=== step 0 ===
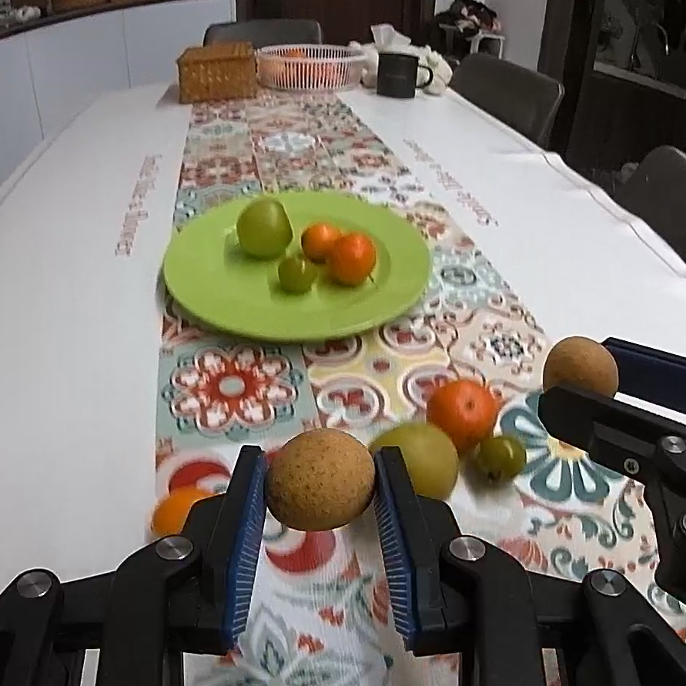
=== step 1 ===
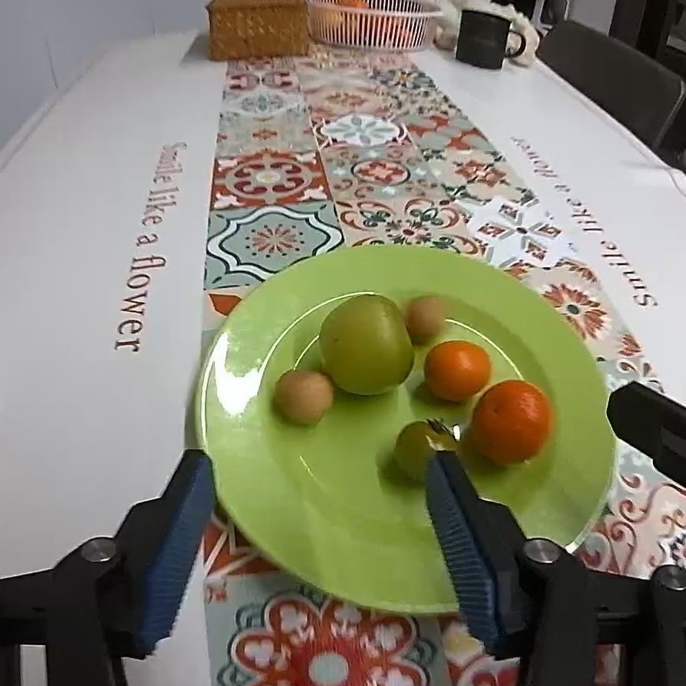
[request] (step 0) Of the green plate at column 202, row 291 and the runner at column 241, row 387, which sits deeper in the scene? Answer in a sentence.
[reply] The green plate is the farther one.
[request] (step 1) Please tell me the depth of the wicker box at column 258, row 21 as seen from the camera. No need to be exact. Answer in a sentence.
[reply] It's roughly 60 centimetres from the lens.
